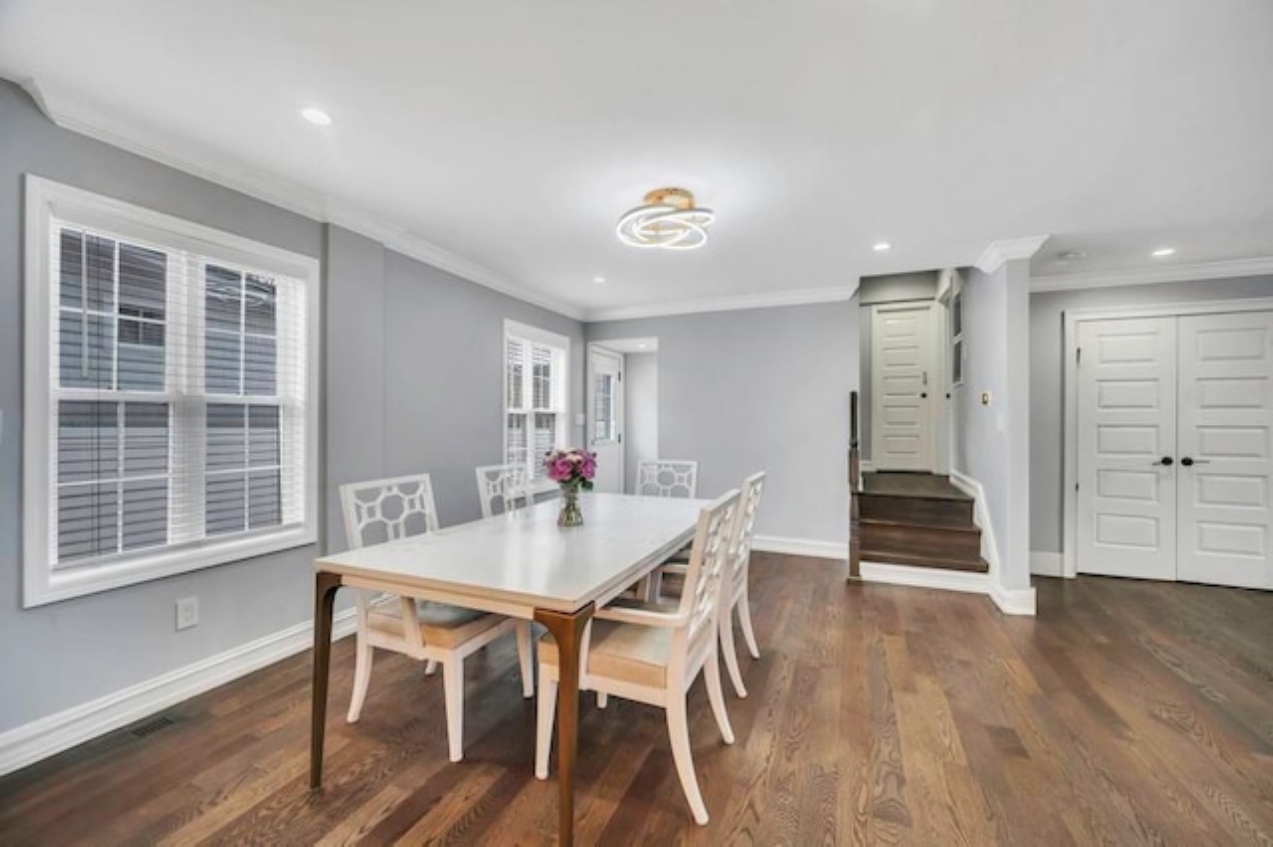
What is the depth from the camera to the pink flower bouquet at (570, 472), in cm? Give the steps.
Opposite edges: (543, 465), (597, 465)
True span parallel to the image plane: about 26.3 cm
Span in pixels = 597 - 543 = 54 px
Focal length: about 500 px
Distance from the camera = focal length * true span / span in pixels = 500 * 26.3 / 54 = 243.5 cm
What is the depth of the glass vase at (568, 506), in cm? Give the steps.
Opposite edges: (570, 485), (570, 527)
True span parallel to the image plane: about 20.7 cm
Span in pixels = 527 - 485 = 42 px
Distance from the camera = focal length * true span / span in pixels = 500 * 20.7 / 42 = 246.4 cm
